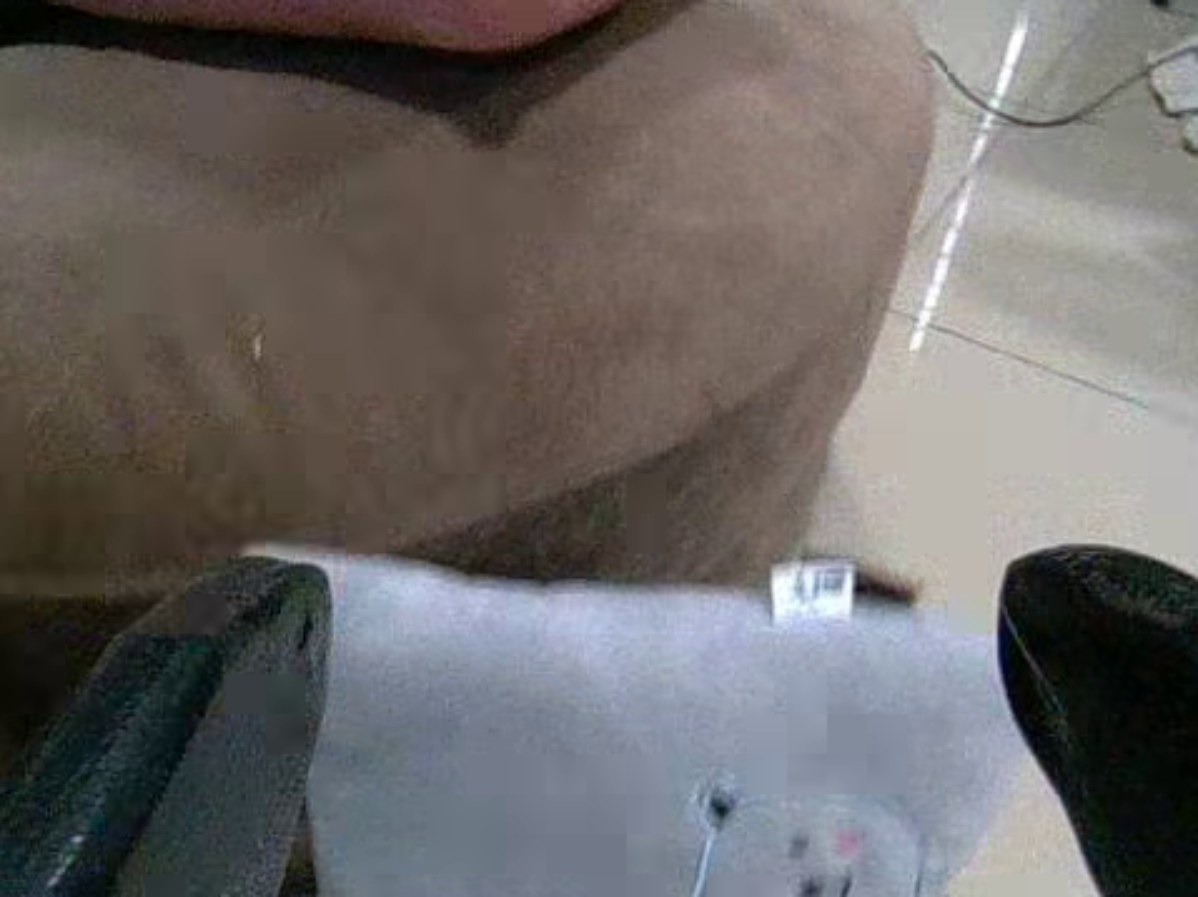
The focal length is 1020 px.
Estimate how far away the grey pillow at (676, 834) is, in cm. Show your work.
Actual size ≈ 23.5 cm
Opposite edges: (314, 834), (978, 834)
Apparent size = 978 - 314 = 664 px
Distance = focal length × actual size / apparent size = 1020 × 23.5 / 664 = 36.1 cm
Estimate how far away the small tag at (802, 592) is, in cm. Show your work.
Actual size ≈ 2.9 cm
Opposite edges: (773, 592), (853, 592)
Apparent size = 853 - 773 = 80 px
Distance = focal length × actual size / apparent size = 1020 × 2.9 / 80 = 37.0 cm
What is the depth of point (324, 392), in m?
0.381
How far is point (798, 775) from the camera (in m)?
0.337
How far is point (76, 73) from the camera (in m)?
0.533
